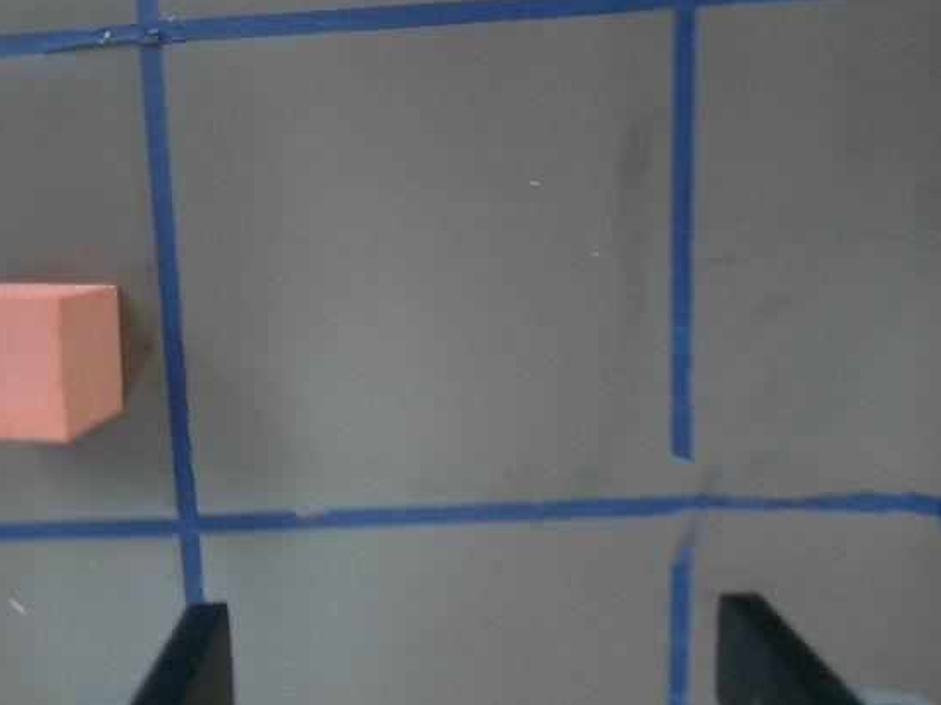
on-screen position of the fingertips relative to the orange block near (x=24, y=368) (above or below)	below
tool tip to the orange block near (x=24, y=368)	24.4 centimetres
